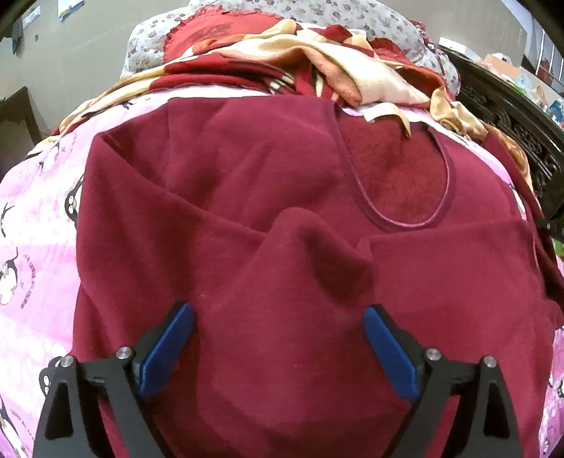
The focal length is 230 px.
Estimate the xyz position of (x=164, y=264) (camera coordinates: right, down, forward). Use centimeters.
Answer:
(-5.7, 1.6, 9.9)

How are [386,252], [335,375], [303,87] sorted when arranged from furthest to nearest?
[303,87], [386,252], [335,375]

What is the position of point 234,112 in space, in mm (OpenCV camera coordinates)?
(-29, -73, 128)

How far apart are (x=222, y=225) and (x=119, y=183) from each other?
60 mm

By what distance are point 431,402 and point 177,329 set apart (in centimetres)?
9.7

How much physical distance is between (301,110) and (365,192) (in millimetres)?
68

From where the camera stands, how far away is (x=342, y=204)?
126 mm

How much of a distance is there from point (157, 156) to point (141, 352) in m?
0.10

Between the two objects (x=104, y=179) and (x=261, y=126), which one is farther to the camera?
(x=261, y=126)

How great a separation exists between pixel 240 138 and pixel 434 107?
1.005 feet

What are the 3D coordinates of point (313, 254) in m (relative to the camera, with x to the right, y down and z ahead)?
(0.014, 0.011, 0.097)

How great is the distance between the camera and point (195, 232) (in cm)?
10.9

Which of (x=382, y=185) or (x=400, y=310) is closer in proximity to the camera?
(x=400, y=310)

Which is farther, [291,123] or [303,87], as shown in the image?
[303,87]

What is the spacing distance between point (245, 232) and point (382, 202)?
3.29 inches

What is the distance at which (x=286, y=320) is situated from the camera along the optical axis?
90 millimetres

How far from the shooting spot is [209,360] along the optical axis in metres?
0.09

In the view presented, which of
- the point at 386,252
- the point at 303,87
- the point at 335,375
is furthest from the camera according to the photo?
the point at 303,87

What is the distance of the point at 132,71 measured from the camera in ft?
1.69

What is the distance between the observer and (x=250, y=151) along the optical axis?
0.12m

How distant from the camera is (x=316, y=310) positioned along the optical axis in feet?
0.31

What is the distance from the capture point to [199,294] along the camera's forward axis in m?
0.10

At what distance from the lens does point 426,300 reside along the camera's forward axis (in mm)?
107
